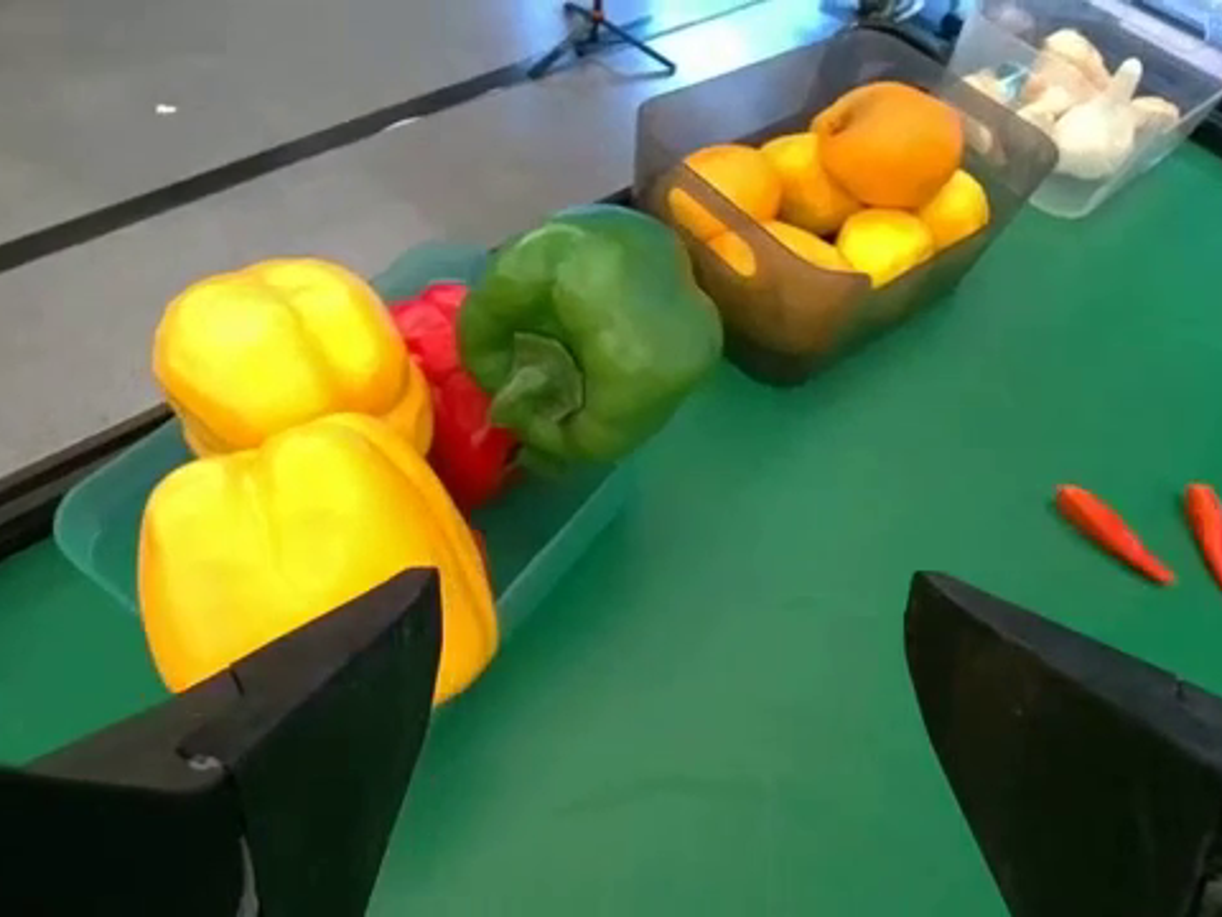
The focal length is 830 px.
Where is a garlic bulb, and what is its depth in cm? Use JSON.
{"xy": [1093, 131], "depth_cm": 49.9}
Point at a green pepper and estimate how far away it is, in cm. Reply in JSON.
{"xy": [589, 332], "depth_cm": 23.4}
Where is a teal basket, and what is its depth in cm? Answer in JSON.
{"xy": [98, 531], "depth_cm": 24.6}
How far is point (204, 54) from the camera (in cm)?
184.5
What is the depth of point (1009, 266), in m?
0.48
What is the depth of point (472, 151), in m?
1.78
